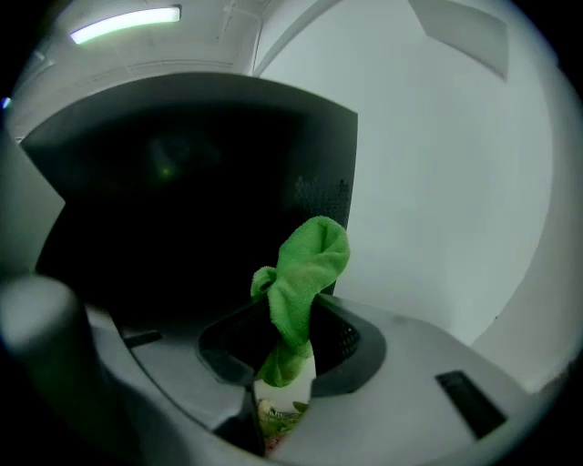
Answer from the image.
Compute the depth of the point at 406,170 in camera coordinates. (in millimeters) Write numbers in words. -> two hundred fifty-nine millimetres
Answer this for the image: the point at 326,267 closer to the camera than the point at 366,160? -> yes
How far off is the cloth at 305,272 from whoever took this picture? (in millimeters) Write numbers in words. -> ninety-three millimetres
